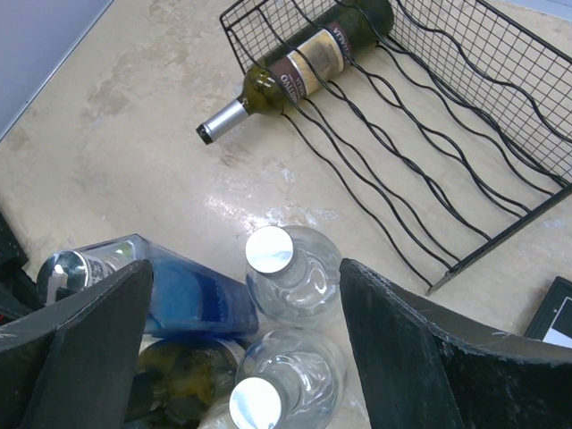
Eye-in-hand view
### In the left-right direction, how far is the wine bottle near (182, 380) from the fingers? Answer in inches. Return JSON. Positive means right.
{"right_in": -1.8}

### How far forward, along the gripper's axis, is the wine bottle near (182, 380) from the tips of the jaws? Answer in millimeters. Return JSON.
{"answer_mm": 26}

